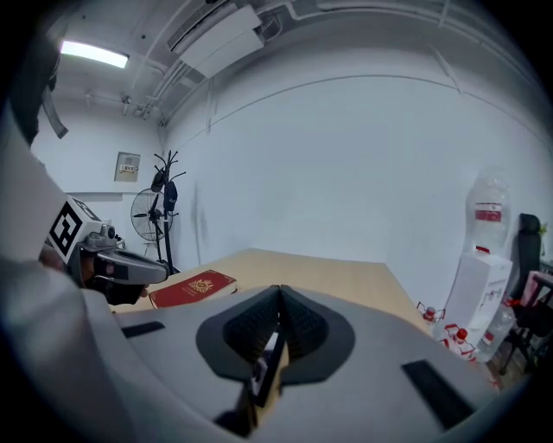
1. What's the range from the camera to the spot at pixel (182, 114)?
Close to 65.6 inches.
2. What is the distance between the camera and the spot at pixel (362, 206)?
Close to 27.6 inches.
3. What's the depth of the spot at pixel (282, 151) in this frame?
Estimated at 35.4 inches.
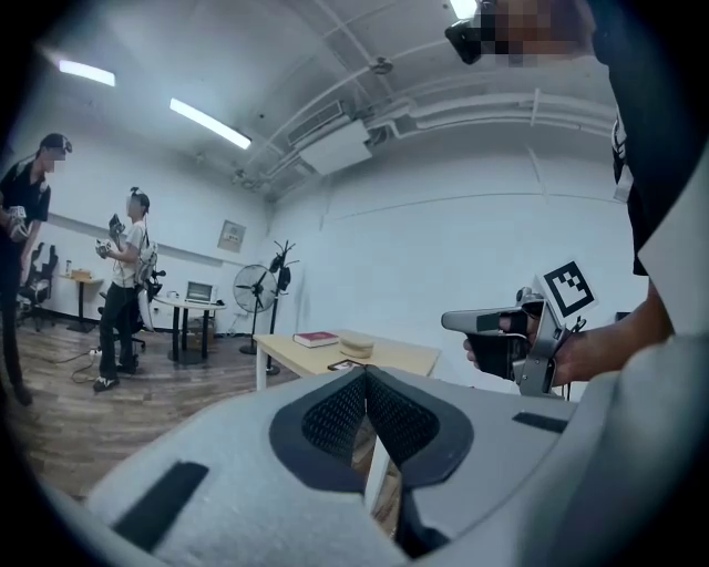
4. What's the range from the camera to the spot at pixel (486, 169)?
Close to 46.8 inches.
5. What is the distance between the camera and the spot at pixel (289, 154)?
Close to 81.4 inches.
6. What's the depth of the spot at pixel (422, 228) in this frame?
Estimated at 58.6 inches.
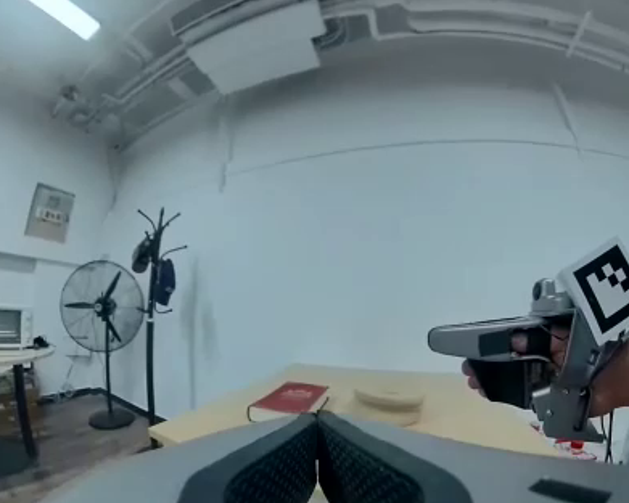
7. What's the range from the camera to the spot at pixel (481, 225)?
Close to 48.1 inches.
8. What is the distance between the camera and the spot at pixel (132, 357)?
Close to 72.0 inches.
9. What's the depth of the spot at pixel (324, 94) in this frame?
Estimated at 70.8 inches.
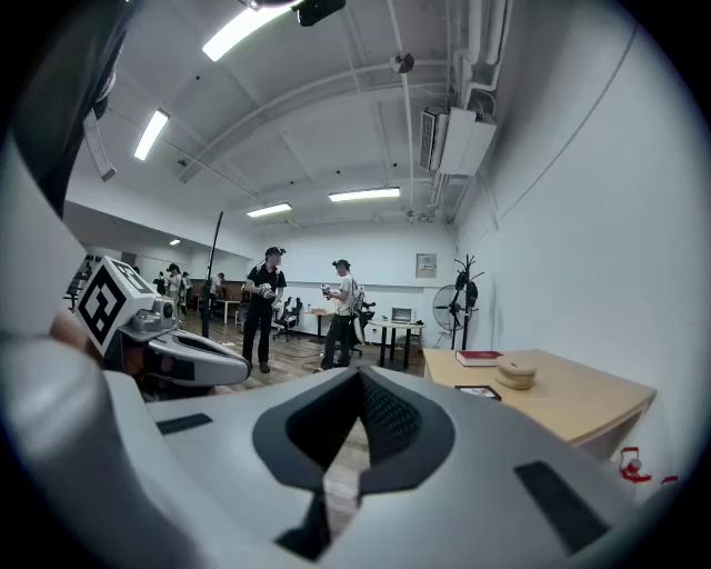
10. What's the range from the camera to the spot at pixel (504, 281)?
Close to 60.9 inches.
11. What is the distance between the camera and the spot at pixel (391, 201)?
Close to 129.7 inches.
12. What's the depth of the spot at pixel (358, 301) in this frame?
Estimated at 93.4 inches.
